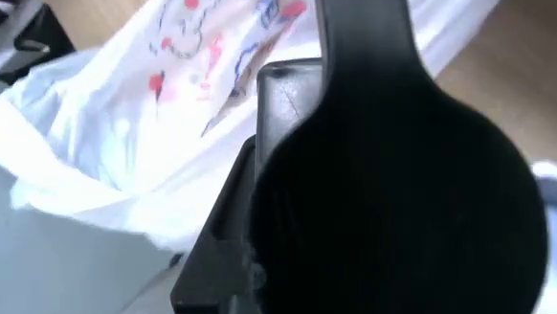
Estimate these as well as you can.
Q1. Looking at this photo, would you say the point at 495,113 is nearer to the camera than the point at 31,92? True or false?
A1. true

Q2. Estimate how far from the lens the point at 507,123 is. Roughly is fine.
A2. 214 millimeters

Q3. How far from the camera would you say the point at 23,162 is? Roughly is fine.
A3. 244 millimeters

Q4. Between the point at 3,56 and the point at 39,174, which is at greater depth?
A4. the point at 3,56

